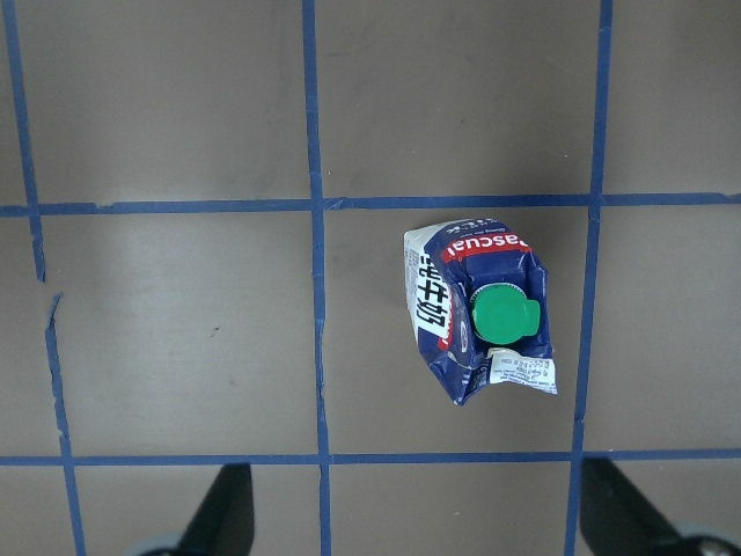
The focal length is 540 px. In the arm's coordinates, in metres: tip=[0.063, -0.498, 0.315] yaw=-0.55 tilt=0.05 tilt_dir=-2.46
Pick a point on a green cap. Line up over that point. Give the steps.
Green cap: at (505, 317)
Spot straight below the gripper: (393, 293)
Offset right in the image ≈ 0.056 m
Offset up in the image ≈ 0.018 m (as if seen from straight overhead; perspective puts the point's pixel below the landing spot)
Image right, in the arm's axes = (cos(yaw), sin(yaw)) = (cos(-0.55), sin(-0.55)) = (0.853, -0.523)
Image up, in the arm's axes = (-sin(yaw), cos(yaw)) = (0.523, 0.853)
Move = offset right × image right + offset up × image up = 0.056 × (0.853, -0.523) + 0.018 × (0.523, 0.853) = (0.057, -0.014) m
Goal = tip + move = (0.063, -0.498) + (0.057, -0.014) = (0.120, -0.512) m
Distance to move = √(0.057² + (-0.014)²) = 0.059 m
Lined up to begin with (within 0.02 m)? 0.059 ≥ 0.02, so no
